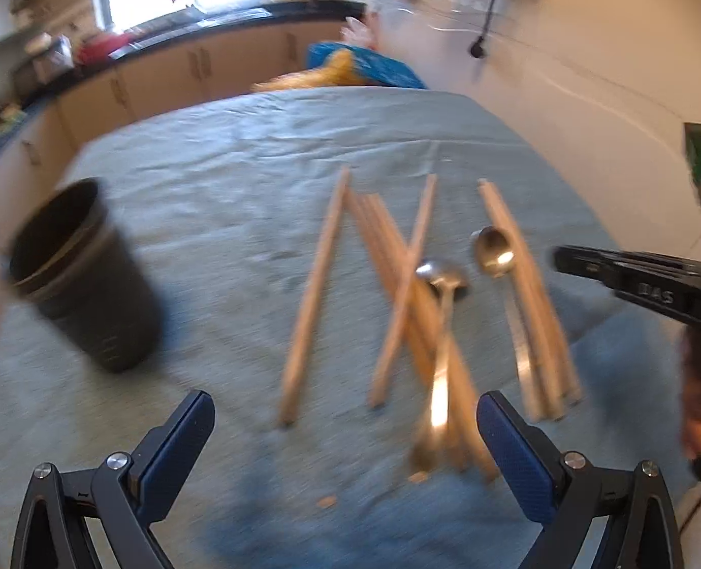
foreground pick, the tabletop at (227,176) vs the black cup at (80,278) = the black cup
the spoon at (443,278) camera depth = 22.9cm
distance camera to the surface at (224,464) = 14.1cm
